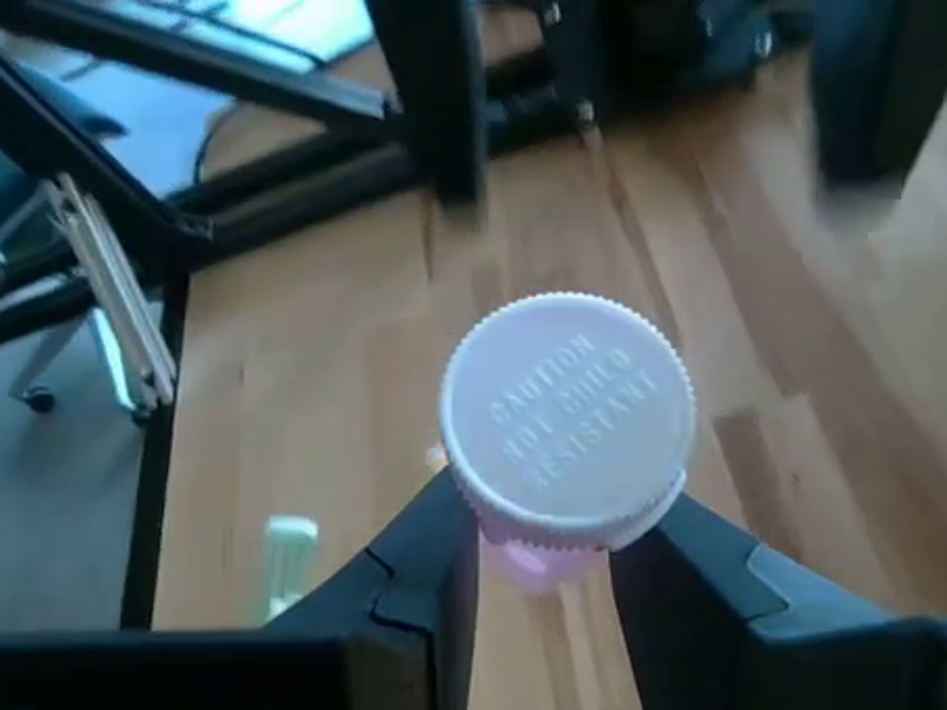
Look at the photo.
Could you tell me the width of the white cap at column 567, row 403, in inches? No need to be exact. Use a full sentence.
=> For the white cap at column 567, row 403, the width is 1 inch.
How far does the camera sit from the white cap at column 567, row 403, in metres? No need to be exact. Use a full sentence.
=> Seen from the camera, the white cap at column 567, row 403 lies at a depth of 0.07 metres.
